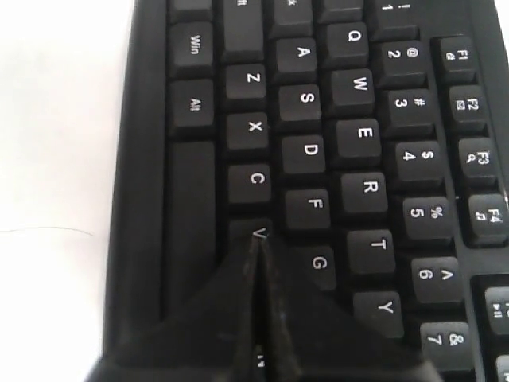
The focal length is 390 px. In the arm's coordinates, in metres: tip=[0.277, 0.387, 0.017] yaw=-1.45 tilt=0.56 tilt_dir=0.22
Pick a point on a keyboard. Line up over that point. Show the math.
Keyboard: pixel (152, 158)
Where the gripper would land: (259, 284)
Gap right in the picture ≈ -0.040 m
Gap up in the picture ≈ 0.043 m
Picture right, in the arm's axes = (cos(yaw), sin(yaw)) = (cos(-1.45), sin(-1.45)) = (0.121, -0.993)
Picture up, in the arm's axes = (-sin(yaw), cos(yaw)) = (0.993, 0.121)
Move = gap right × picture right + gap up × picture up = -0.040 × (0.121, -0.993) + 0.043 × (0.993, 0.121) = (0.038, 0.045) m
New position = tip + move = (0.277, 0.387) + (0.038, 0.045) = (0.315, 0.432) m
Distance to move = √(0.038² + 0.045²) = 0.059 m
Lined up to begin with (within 0.02 m)? 0.059 ≥ 0.02, so no
